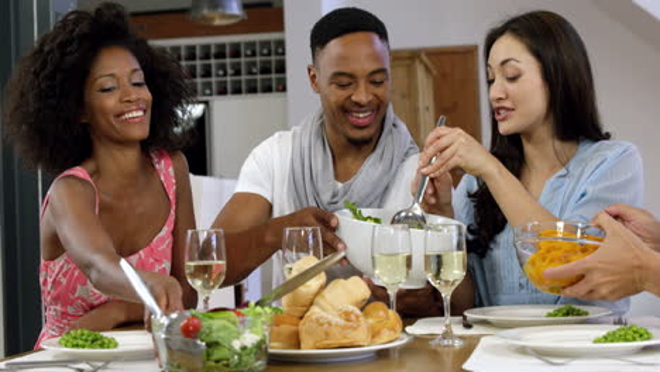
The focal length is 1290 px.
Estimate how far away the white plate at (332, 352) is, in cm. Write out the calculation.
Edge pixels: (269, 359), (408, 342)
Actual size ≈ 22.0 cm
Apparent size = √((408 - 269)² + (359 - 342)²) = 140 px
Distance = focal length · actual size / apparent size = 1290 · 22.0 / 140 = 202.7 cm
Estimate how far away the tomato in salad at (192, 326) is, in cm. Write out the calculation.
Edge pixels: (191, 316), (191, 338)
Actual size ≈ 3.1 cm
Apparent size = 338 - 316 = 22 px
Distance = focal length · actual size / apparent size = 1290 · 3.1 / 22 = 181.8 cm
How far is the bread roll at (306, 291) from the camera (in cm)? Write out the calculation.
Edge pixels: (314, 256), (294, 316)
Actual size ≈ 10.1 cm
Apparent size = √((314 - 294)² + (316 - 256)²) = 63 px
Distance = focal length · actual size / apparent size = 1290 · 10.1 / 63 = 206.8 cm
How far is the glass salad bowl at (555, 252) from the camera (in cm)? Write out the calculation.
Edge pixels: (514, 240), (603, 240)
Actual size ≈ 15.1 cm
Apparent size = 603 - 514 = 89 px
Distance = focal length · actual size / apparent size = 1290 · 15.1 / 89 = 218.9 cm
